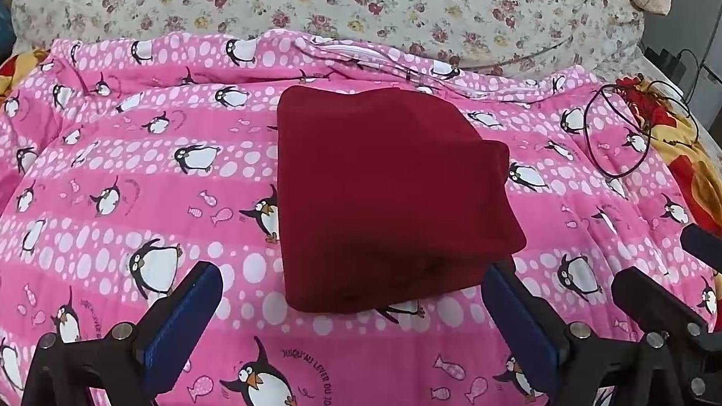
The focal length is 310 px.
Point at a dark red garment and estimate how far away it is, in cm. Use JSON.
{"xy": [396, 210], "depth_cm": 21.6}
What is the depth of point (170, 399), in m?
0.145
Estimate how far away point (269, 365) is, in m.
0.176
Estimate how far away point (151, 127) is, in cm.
35.3
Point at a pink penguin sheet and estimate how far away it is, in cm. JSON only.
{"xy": [127, 164], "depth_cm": 29.4}
